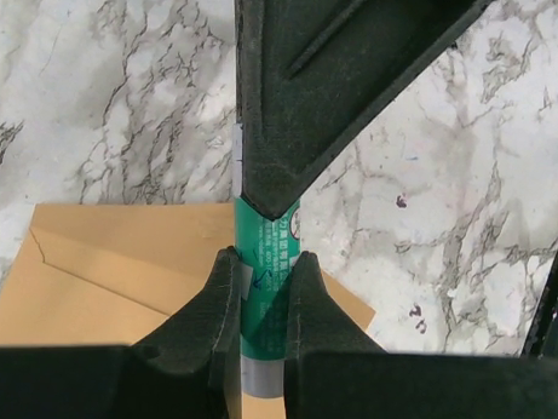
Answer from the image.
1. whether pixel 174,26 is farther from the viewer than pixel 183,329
yes
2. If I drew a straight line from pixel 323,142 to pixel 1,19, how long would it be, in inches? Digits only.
10.7
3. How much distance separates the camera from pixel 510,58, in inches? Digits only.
16.0
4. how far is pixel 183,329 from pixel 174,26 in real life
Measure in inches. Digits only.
11.3
